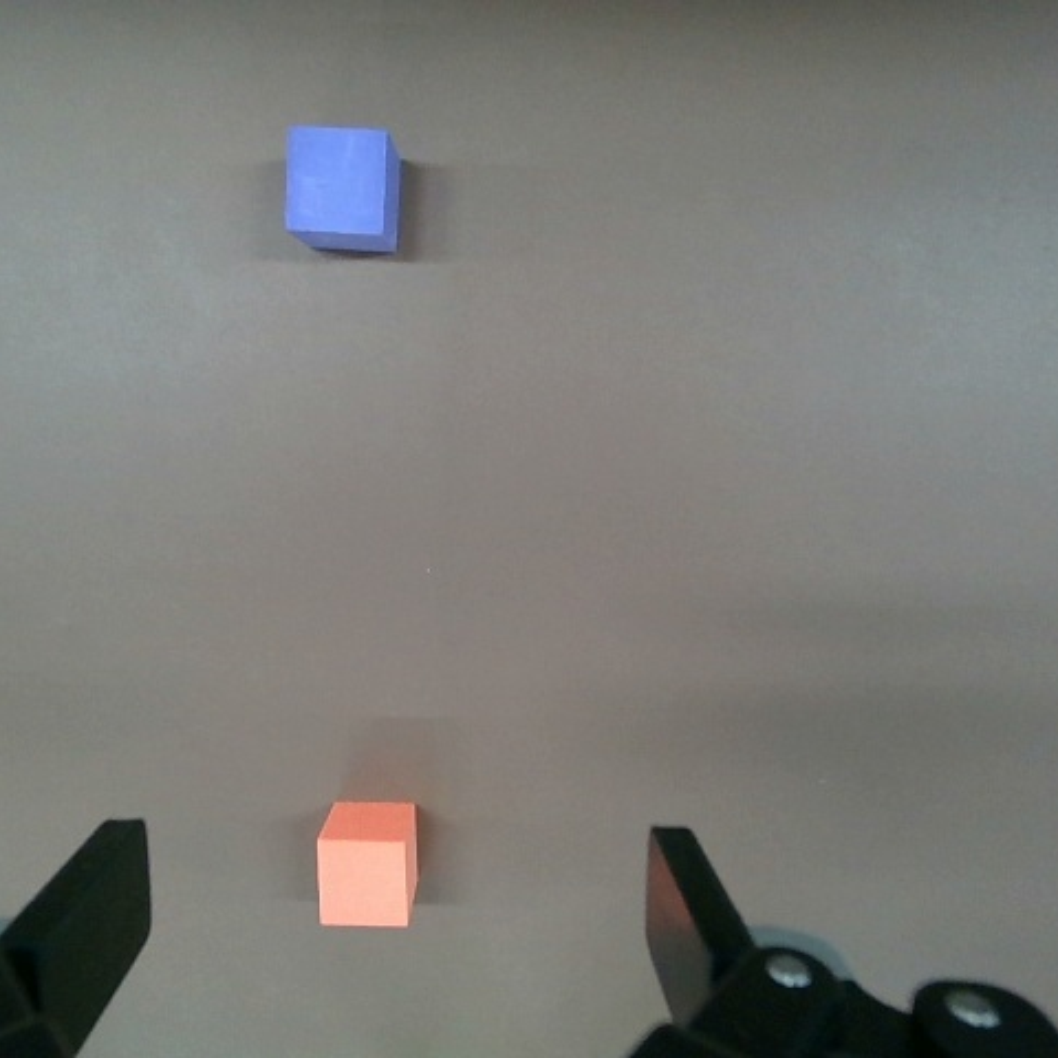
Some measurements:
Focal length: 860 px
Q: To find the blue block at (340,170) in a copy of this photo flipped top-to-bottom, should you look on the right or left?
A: left
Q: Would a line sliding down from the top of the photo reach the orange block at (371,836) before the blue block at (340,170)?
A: no
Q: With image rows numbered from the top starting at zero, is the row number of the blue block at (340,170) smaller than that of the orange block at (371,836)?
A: yes
